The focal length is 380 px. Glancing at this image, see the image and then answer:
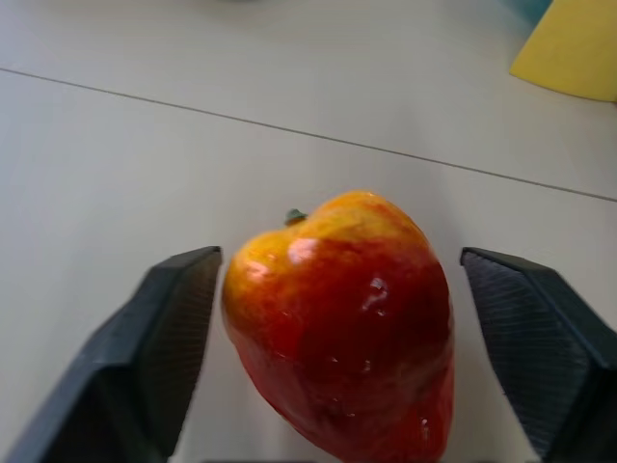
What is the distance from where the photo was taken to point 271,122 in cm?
18.0

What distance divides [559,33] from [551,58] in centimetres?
1.2

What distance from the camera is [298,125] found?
0.18m

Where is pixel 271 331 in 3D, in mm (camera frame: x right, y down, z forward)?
(-8, 20, 78)

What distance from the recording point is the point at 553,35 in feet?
0.66

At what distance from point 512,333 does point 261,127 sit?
0.14 metres

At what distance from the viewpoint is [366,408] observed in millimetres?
79

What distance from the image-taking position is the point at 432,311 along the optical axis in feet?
0.28

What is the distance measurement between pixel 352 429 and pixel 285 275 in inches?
1.42

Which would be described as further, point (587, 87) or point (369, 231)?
point (587, 87)

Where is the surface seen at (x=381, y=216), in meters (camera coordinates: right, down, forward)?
(0.017, -0.004, 0.091)

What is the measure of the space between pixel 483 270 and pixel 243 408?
0.221ft

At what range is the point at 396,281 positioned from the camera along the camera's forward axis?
80 millimetres

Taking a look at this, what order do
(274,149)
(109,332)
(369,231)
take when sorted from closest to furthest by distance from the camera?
1. (109,332)
2. (369,231)
3. (274,149)

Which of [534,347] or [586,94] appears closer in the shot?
[534,347]

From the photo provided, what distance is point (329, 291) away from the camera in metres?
0.08

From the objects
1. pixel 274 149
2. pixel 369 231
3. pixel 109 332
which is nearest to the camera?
pixel 109 332

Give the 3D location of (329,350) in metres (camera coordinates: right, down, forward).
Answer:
(0.004, 0.023, 0.075)

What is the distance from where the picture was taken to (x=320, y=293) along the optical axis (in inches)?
3.02

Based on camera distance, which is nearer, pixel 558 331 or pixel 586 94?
pixel 558 331

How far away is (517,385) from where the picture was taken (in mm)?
76

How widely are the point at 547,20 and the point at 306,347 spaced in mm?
223

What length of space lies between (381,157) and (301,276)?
0.368 ft
